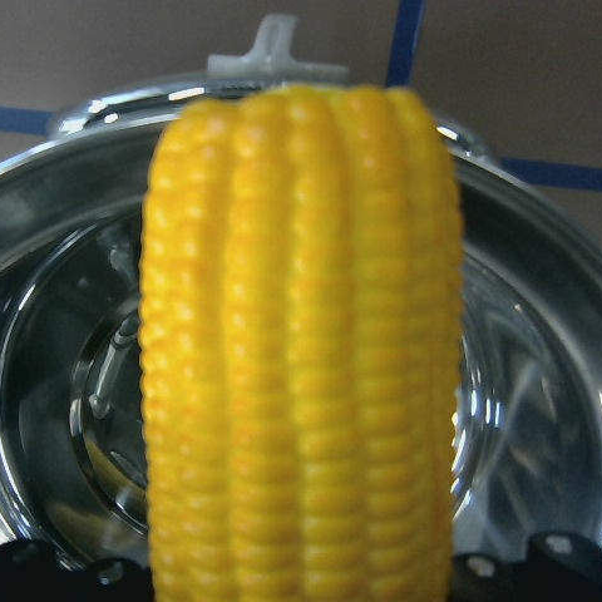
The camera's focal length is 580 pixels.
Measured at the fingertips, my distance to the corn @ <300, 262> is 97 mm.
